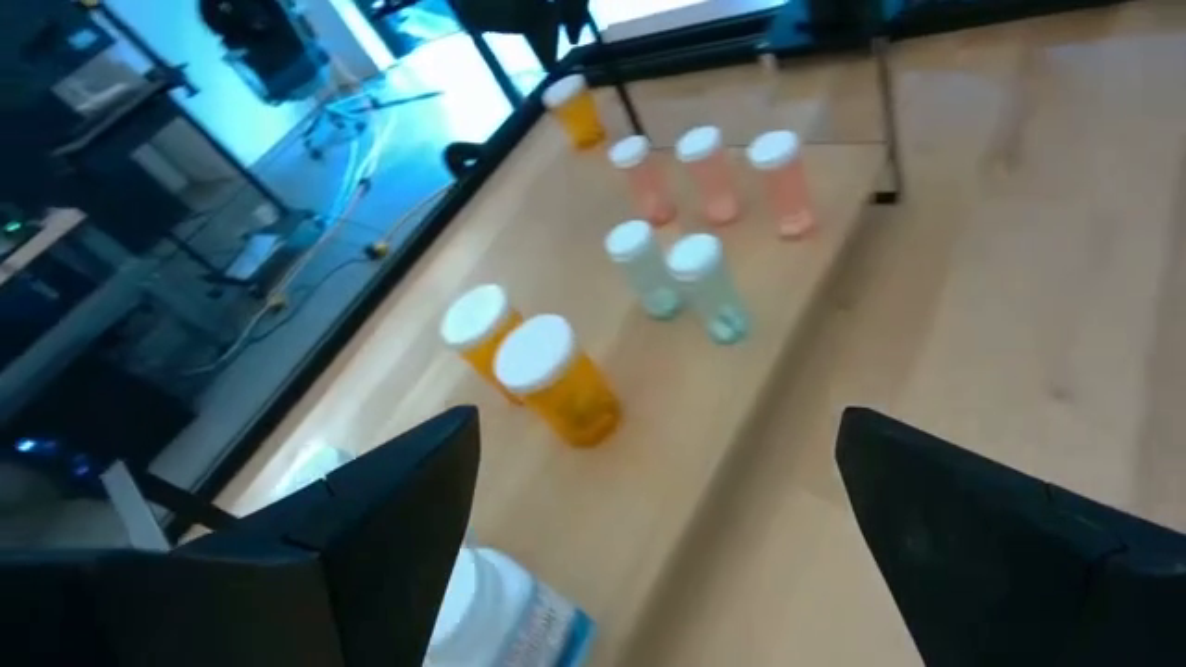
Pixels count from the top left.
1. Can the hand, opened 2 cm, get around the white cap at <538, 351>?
No
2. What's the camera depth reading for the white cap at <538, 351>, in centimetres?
29.6 cm
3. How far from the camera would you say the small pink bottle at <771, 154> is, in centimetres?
32.5 cm
